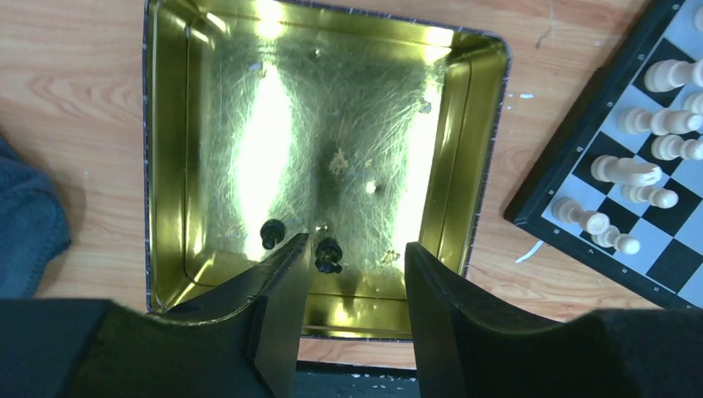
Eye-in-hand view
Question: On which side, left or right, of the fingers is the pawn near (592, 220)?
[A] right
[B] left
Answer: A

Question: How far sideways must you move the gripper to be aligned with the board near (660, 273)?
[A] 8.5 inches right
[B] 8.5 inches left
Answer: A

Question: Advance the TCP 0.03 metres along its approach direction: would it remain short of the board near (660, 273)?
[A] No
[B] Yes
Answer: B

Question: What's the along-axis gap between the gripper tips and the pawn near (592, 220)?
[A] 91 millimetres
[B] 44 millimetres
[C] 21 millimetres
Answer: B

